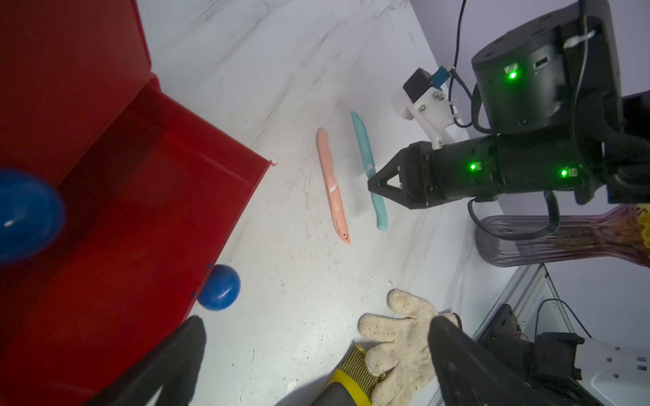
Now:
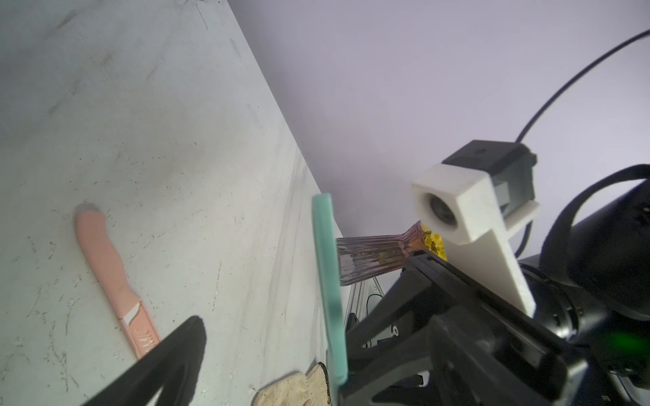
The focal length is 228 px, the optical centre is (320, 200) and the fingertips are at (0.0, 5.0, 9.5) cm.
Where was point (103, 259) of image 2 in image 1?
[325, 156]
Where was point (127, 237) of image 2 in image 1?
[335, 150]
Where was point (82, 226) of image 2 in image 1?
[319, 138]
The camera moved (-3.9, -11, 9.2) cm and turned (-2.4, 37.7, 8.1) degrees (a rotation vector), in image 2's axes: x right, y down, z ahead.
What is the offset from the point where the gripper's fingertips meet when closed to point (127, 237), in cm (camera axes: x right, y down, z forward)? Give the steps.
Match in image 1: (335, 150)
Lens distortion: small, but non-square pixels can throw off triangulation
Estimated depth ≈ 21.4 cm
Right of the camera ≈ -18.1 cm
Down from the camera ≈ 3.2 cm
From the fingertips = (right, down, depth) − fingertips = (-18.1, 3.2, 21.4) − (0.0, 5.0, 9.5) = (-18.1, -1.8, 11.9) cm
Would closing now pinch that exact spot? no
